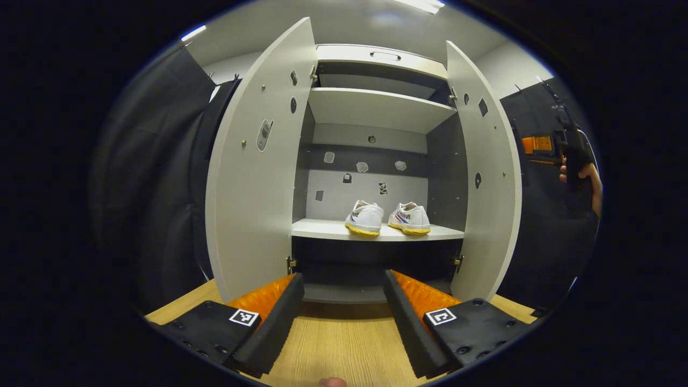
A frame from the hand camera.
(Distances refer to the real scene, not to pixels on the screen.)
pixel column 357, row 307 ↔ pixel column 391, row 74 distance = 946 millimeters.
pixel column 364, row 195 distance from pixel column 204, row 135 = 989 millimeters.
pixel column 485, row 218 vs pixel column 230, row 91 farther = Pixel column 230, row 91.
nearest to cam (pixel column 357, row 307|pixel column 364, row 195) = Pixel column 357, row 307.
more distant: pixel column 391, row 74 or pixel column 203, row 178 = Pixel column 203, row 178.
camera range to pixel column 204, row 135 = 705 millimeters.
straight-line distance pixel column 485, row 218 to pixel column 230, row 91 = 1477 millimeters.
